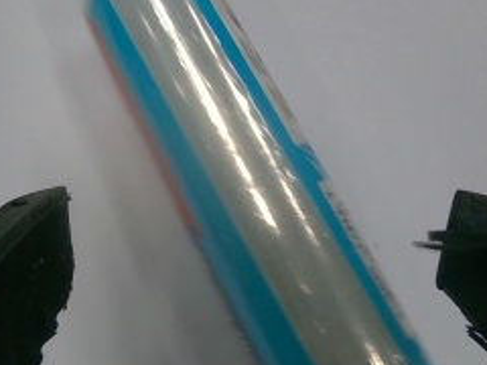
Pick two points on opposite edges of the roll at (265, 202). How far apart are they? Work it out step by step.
Real span ≈ 5.3 cm
Edges: (196, 240), (323, 171)
Span in the image = √((323 − 196)² + (240 − 171)²) = 145 px
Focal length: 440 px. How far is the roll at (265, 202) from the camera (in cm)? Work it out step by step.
Depth = focal length × real span ÷ span in the image = 440 × 5.3 ÷ 145 = 16.1 cm
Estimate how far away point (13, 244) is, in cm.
6.3
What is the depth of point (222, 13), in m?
0.170
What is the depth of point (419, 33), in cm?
27.8
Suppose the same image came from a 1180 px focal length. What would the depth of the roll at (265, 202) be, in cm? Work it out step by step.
Depth = focal length × real span ÷ span in the image = 1180 × 5.3 ÷ 145 = 43.1 cm
